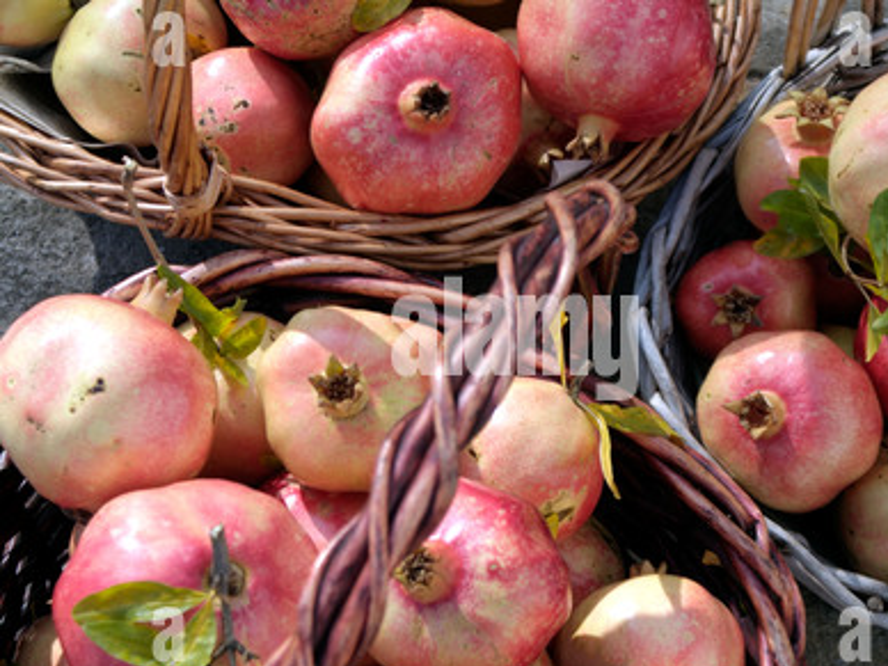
How far is the pomegranate calyx at [815, 115] from the braided willow handle at [440, 442]? roughly 345 millimetres
The green leaf at [133, 619] is how far from the pomegranate at [186, 564]? Approximately 30 millimetres.
At what distance from the camera does the spot at [287, 94] appear? It's about 728 millimetres away.
Quick one: the green leaf at [133, 619] nearer the lens than the pomegranate calyx at [815, 115]? (yes/no) yes
